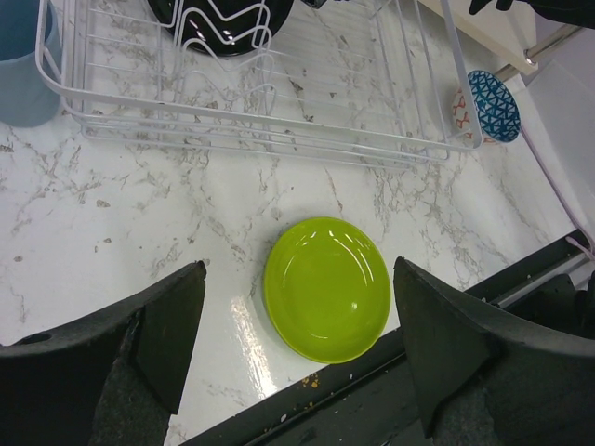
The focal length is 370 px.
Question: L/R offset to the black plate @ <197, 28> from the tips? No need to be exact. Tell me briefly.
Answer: Estimate: 4 in to the left.

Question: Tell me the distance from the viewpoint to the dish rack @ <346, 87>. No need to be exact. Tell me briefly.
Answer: I'd estimate 19 in.

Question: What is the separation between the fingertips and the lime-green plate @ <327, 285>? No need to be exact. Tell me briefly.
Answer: Roughly 10 in.

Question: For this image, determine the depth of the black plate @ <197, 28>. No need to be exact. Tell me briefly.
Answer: It's about 15 in away.

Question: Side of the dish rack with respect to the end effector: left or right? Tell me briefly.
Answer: Easy: right.

